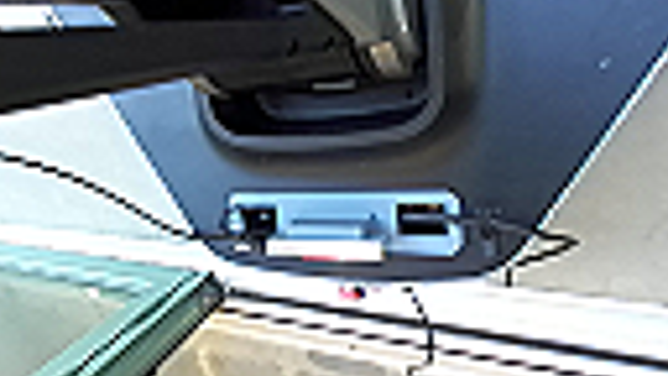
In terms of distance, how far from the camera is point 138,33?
156mm

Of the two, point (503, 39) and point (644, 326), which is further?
point (644, 326)

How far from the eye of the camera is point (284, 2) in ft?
0.85

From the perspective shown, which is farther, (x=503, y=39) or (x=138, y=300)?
(x=138, y=300)

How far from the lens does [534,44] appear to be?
0.33m

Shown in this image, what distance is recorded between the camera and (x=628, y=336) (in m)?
0.69

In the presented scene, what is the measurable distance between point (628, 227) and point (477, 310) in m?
0.26

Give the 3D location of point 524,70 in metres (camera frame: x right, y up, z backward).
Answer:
(0.138, 0.085, -0.340)

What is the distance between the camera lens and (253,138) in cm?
43.8

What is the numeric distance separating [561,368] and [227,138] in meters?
0.62

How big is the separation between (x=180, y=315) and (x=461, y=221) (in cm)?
78.0

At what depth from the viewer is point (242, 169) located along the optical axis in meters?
0.48

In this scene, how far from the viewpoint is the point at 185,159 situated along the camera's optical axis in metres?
0.51

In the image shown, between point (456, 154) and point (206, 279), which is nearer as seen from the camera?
point (456, 154)

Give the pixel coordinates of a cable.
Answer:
(49, 169)

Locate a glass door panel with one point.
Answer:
[49,347]

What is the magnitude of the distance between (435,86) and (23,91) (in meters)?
0.28

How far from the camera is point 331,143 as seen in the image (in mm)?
400

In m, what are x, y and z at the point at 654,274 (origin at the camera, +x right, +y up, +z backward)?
(0.449, -0.121, -0.650)
